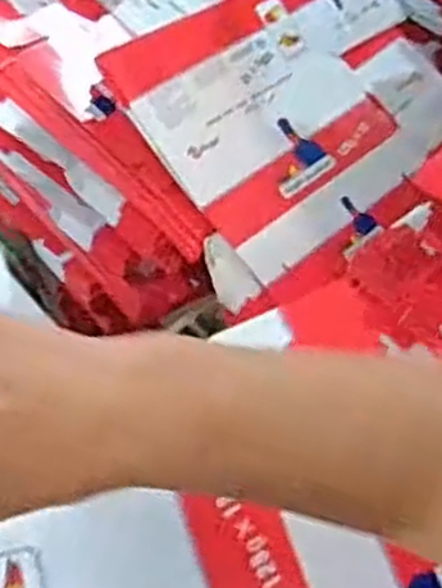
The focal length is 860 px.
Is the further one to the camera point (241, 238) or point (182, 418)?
point (241, 238)

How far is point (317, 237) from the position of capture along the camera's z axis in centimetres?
80.7

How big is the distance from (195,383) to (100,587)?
0.196 metres

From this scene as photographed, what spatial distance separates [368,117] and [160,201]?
9.59 inches

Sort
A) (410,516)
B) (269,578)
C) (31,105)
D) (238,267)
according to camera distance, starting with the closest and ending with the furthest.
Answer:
1. (410,516)
2. (269,578)
3. (238,267)
4. (31,105)

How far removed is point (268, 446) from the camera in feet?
0.923

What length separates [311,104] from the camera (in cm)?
86.3

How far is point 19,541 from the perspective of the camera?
42.9 cm

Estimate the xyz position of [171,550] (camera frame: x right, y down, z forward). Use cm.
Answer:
(-2.6, 12.8, 44.8)

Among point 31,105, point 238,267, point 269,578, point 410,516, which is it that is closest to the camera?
point 410,516

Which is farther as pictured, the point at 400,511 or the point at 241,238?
the point at 241,238

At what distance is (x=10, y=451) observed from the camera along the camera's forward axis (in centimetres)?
29.1

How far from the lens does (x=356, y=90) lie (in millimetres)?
890

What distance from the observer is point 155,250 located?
0.838 m

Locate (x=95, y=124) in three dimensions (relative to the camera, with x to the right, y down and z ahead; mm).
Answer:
(-122, -164, 821)

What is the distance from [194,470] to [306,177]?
1.905ft

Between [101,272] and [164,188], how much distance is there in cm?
14.9

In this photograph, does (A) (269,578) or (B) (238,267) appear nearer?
(A) (269,578)

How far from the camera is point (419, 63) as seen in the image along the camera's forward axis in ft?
3.089

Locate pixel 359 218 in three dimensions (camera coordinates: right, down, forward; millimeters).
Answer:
(131, -73, 827)

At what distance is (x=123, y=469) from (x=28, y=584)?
0.166m

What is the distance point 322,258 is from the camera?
796 mm

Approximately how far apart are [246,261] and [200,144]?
0.400 ft
